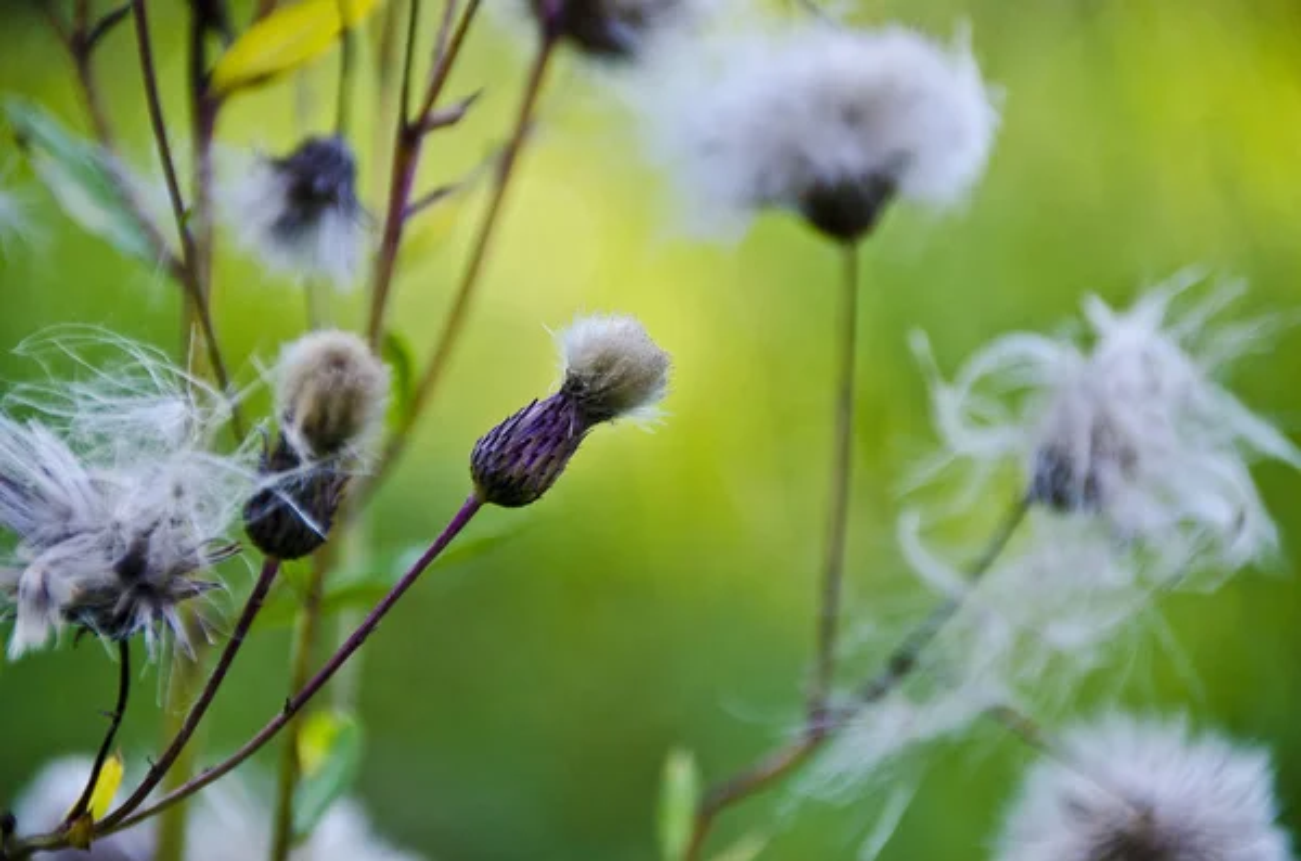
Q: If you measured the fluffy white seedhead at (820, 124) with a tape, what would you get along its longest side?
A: roughly 0.044 m
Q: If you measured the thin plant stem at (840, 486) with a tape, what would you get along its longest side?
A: roughly 0.057 m
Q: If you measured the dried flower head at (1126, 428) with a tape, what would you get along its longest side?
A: roughly 0.047 m
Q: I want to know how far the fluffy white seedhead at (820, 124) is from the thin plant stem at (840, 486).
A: roughly 0.047 m
